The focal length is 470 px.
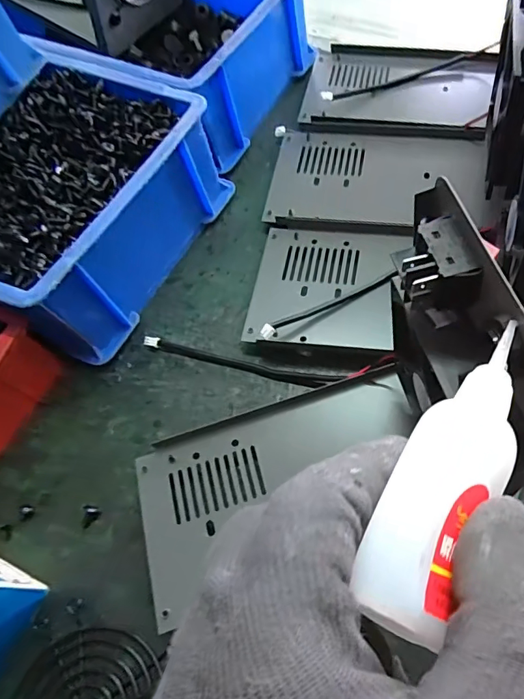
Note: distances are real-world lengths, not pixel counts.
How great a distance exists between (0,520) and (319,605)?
0.32 metres

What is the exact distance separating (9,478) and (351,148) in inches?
14.84

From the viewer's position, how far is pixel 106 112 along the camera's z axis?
1.385 ft

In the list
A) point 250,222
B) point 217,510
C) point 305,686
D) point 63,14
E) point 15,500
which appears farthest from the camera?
point 63,14

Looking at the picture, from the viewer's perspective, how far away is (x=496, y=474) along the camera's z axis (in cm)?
11.3

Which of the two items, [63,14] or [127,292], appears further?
[63,14]

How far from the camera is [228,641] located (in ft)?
0.29

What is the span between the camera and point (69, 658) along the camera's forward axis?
0.29m

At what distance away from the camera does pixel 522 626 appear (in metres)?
0.08

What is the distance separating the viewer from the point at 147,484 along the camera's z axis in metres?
0.32

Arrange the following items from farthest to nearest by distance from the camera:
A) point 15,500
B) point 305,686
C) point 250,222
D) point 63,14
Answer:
1. point 63,14
2. point 250,222
3. point 15,500
4. point 305,686

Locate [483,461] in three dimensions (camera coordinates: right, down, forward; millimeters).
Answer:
(62, 32, 115)

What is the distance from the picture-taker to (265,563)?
0.09m

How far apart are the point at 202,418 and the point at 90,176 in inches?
7.43

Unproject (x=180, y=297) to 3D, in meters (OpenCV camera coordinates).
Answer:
(-0.056, -0.035, 0.409)

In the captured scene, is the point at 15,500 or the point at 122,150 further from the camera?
the point at 122,150

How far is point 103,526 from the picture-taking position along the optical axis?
324mm

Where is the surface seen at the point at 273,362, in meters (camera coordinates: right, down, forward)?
(0.014, 0.014, 0.353)

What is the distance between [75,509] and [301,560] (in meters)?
0.28

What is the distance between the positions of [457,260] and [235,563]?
5.09 inches

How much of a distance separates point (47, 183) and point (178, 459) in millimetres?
217

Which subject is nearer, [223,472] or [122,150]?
[223,472]

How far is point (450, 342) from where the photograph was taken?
0.614 ft
